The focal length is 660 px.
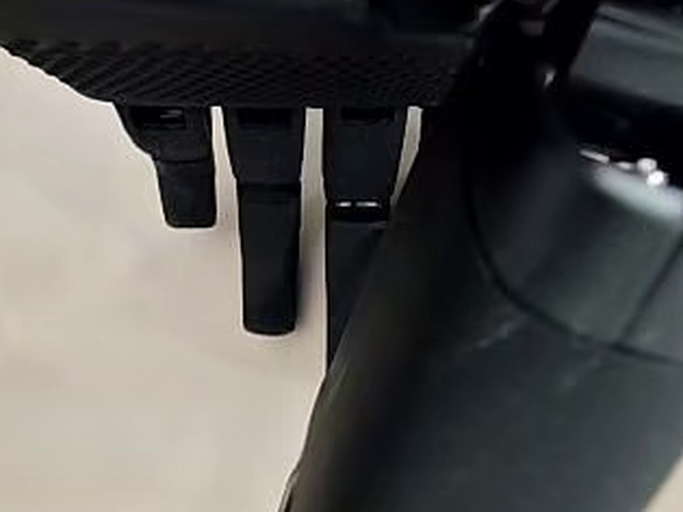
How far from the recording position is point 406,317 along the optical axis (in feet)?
0.210

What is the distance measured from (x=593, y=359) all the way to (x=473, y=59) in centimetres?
2.8

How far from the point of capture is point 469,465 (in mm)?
66

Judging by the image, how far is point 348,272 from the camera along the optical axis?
0.154 m

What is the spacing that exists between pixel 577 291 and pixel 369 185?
0.089 m

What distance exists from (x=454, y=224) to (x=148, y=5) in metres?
0.033

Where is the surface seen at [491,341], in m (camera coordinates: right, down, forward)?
(0.013, 0.008, 0.059)

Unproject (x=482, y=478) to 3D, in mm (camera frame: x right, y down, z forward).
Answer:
(14, 22, 66)

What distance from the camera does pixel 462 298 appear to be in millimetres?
59

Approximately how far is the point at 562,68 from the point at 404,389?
0.033 meters

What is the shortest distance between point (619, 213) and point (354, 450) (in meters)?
0.038

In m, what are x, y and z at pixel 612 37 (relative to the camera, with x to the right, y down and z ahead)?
(0.021, -0.017, 0.050)

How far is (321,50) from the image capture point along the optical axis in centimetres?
6.2

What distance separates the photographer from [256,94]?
84 millimetres

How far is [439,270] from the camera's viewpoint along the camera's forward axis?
0.061 meters

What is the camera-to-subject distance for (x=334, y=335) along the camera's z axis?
0.162 meters

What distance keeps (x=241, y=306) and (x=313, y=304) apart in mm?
21

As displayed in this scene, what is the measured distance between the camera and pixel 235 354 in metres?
0.195
